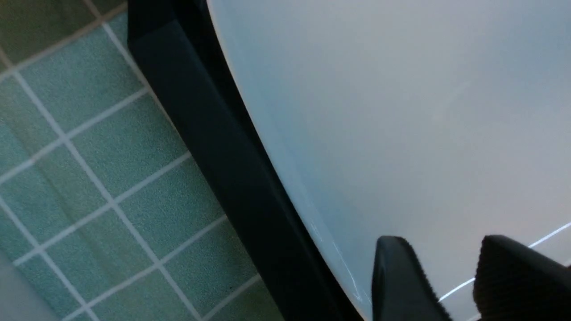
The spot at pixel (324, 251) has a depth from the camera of 0.214 m.
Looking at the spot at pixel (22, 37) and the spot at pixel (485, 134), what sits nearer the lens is the spot at pixel (22, 37).
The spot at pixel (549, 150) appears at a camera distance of 0.244 m.
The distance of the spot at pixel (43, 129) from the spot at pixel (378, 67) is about 0.176 m.
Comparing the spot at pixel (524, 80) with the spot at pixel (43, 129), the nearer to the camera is the spot at pixel (43, 129).
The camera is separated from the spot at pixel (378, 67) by 0.223 m.
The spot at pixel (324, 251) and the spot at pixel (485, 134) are 0.117 m apart.
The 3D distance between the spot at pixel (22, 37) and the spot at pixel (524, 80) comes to 0.270 m.
